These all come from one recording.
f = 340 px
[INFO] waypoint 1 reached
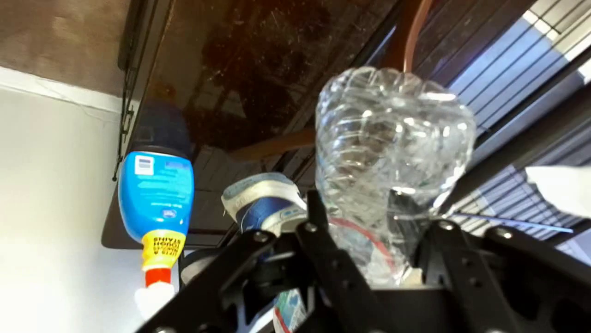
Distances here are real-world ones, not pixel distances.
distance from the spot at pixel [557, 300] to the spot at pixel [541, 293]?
About 5 millimeters, straight-line.
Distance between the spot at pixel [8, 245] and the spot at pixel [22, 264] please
I'd say 65 millimeters.
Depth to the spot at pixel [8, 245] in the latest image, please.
It's 858 millimeters away.
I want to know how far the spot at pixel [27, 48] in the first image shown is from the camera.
Roughly 1130 millimeters from the viewpoint.
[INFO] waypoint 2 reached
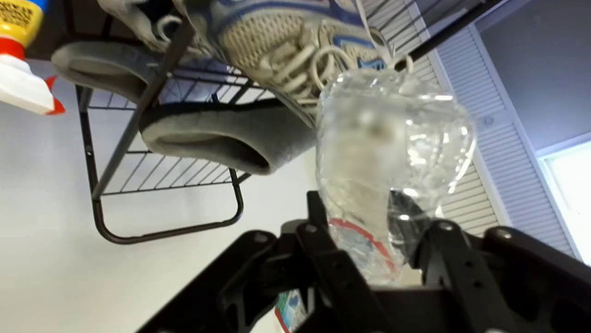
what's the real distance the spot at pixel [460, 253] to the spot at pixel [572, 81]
Around 3064 millimeters.
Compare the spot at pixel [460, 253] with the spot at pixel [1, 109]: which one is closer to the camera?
The spot at pixel [460, 253] sits closer.
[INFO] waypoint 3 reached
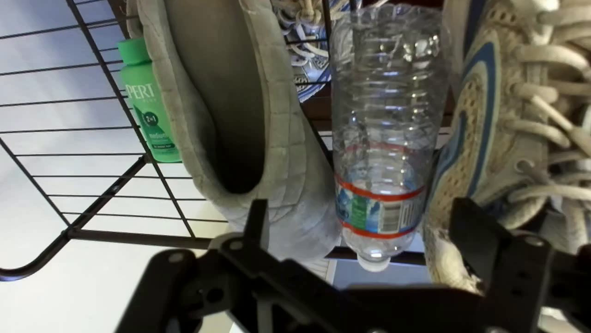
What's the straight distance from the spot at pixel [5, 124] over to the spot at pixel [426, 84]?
approx 817 millimeters
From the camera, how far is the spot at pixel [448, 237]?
Somewhere near 180 millimeters.
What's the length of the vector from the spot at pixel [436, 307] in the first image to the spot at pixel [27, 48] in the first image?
About 1467 millimeters, straight-line.
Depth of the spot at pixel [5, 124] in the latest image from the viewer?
Its depth is about 675 millimeters.
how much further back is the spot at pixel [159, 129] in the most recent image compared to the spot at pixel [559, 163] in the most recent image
My estimate is 130 millimeters.
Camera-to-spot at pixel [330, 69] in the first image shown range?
The spot at pixel [330, 69] in the first image shown sits about 535 millimeters away.
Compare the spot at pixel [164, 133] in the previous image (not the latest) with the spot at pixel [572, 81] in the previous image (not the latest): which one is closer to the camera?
The spot at pixel [164, 133] in the previous image (not the latest), it seems.
